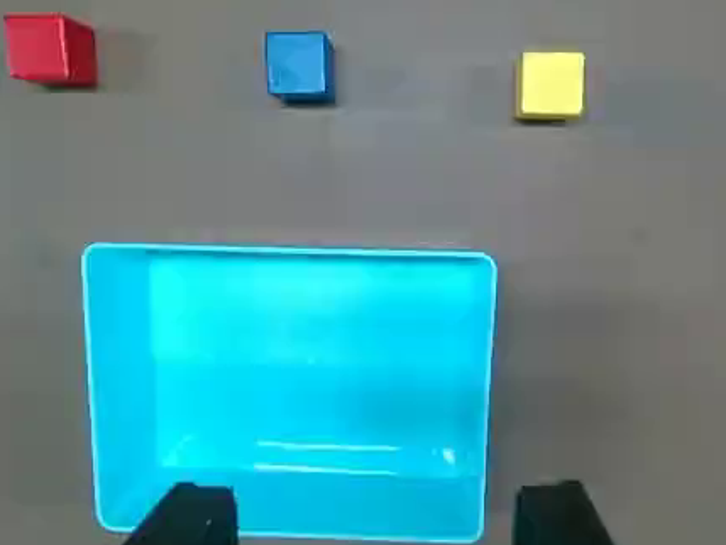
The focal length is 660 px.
> Is the width of the yellow block located at [549, 75] greater than 110 mm? Return a boolean.
false
> Someone wants to drag the yellow block located at [549, 75] to the blue block located at [298, 55]. Do they drag it right or left in the picture?
left
> Taking the red block located at [49, 46] as the fixed target, in which direction, right or left, must the yellow block located at [549, 75] travel within the frame?
left
> Is the blue block located at [298, 55] skinnier than 99 mm? Return a boolean.
true
